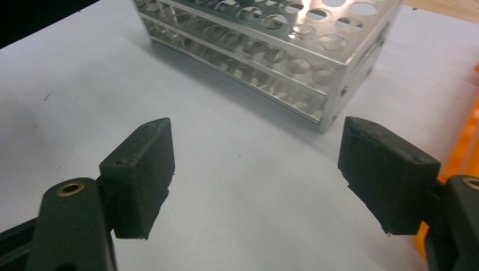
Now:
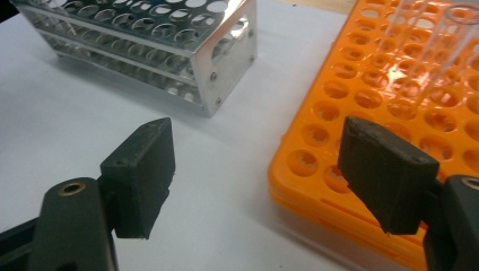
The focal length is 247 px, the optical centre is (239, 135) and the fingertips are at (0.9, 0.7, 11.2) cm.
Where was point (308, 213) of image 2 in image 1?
out of view
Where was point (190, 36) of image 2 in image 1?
[334, 42]
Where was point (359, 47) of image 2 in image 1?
out of view
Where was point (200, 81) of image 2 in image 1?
[333, 96]
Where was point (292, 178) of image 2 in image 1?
out of view
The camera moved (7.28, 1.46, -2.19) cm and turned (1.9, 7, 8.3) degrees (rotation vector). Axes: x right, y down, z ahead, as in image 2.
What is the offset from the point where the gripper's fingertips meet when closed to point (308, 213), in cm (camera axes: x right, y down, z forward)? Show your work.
In image 1: out of view, so can't triangulate
Depth by eye ≈ 15.1 cm
Right of the camera ≈ 4.3 cm
Down from the camera ≈ 4.9 cm
From the fingertips = (right, down, depth) - fingertips = (4.3, 4.9, 15.1) - (0.9, 0.7, 11.2) = (3.4, 4.2, 3.9) cm
Would the fingertips close on that exact spot? no
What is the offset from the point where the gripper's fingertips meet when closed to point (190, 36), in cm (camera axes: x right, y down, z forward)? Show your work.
In image 1: (334, 42)
Lens distortion: small
Without the rotation = (334, 42) rotated by (-1.9, -7, -8.3) degrees = (287, 44)
Parallax in x = 287 - 190 = 97 px
Pixels from centre = 287 - 239 = 48 px
Depth = (focal length * move right - pixels from centre * move ahead) / parallax = (247 * 7.28 - 48 * (-2.19)) / 97 = (1798.16 - (-105.12)) / 97 = 1903.28 / 97 = 19.6 cm
Right of the camera = (x - centre x) * depth / focal length = (190 - 239) * 19.6 / 247 = -3.9 cm
Down from the camera = (y - centre y) * depth / focal length = (36 - 135) * 19.6 / 247 = -7.9 cm
From the fingertips = (right, down, depth) - fingertips = (-3.9, -7.9, 19.6) - (0.9, 0.7, 11.2) = (-4.8, -8.6, 8.4) cm
Would the fingertips close on that exact spot? no
